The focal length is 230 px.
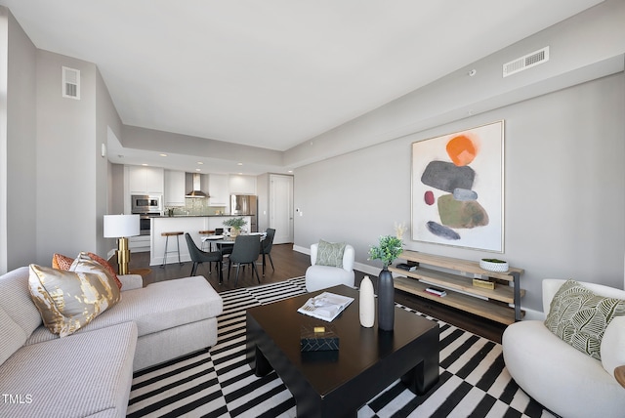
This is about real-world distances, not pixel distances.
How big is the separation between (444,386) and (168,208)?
8.00 m

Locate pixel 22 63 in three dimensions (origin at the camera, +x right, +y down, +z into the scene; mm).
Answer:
(-2707, -1356, 2158)

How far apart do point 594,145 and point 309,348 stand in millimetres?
3214

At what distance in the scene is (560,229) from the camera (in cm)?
242

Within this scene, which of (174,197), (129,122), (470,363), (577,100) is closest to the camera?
(470,363)

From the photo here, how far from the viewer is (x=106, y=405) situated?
992 mm

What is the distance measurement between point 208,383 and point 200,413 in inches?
10.4

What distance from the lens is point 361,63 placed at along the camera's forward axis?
2646 mm

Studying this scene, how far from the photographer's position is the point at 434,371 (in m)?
1.69

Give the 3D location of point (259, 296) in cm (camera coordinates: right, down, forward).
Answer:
(-77, 126, 333)

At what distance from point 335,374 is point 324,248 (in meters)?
2.37

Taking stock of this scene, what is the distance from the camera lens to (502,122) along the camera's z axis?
9.05 ft

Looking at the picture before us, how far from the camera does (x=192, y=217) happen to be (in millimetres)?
5520

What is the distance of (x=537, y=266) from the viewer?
2.55 metres

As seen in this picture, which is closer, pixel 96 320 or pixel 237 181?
pixel 96 320

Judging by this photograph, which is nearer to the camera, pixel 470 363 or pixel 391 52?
pixel 470 363

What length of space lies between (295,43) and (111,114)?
315cm

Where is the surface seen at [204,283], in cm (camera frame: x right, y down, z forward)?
(-113, 78, 242)

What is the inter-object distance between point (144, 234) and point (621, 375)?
8.45 metres

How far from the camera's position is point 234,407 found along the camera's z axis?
1.51 meters

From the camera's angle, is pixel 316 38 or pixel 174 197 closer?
pixel 316 38

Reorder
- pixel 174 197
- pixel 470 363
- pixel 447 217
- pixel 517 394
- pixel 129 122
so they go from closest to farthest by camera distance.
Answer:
1. pixel 517 394
2. pixel 470 363
3. pixel 447 217
4. pixel 129 122
5. pixel 174 197

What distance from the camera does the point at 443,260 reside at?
10.2ft
